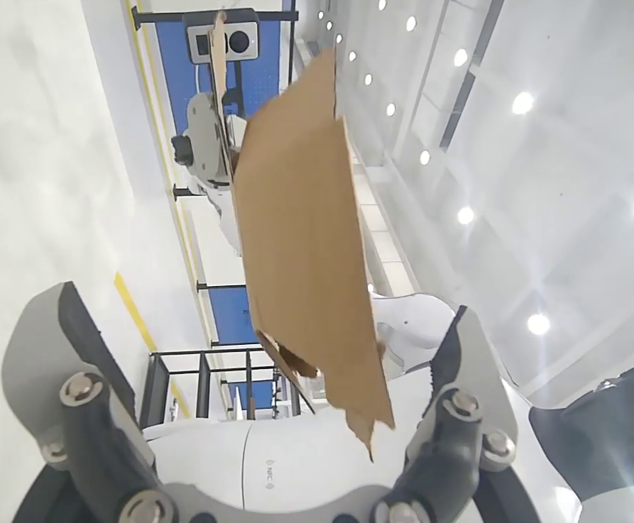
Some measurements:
The spot at x=163, y=143 — depth (feet)? Digits only. 10.3
The spot at x=50, y=27 — depth (feet)? Digits only. 1.1
The spot at x=148, y=13 — depth (feet)? Digits only. 7.9
The spot at x=582, y=277 — depth (feet)? Digits only. 12.9
The spot at x=145, y=236 — depth (feet)? Digits only. 8.1
